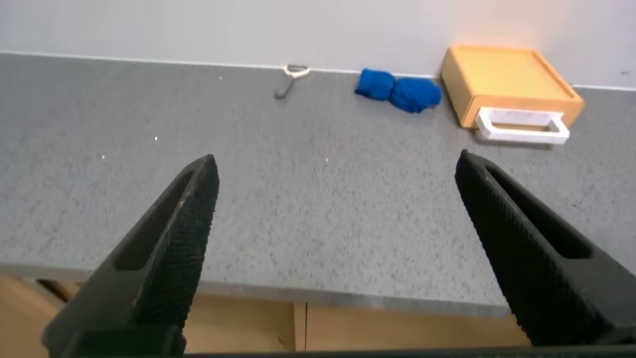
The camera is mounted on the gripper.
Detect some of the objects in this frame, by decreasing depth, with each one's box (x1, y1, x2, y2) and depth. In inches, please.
vegetable peeler: [274, 65, 310, 99]; 30.0 in
blue cloth: [355, 69, 396, 100]; 26.5 in
blue cloth: [390, 78, 442, 113]; 25.7 in
orange box: [441, 46, 584, 128]; 24.7 in

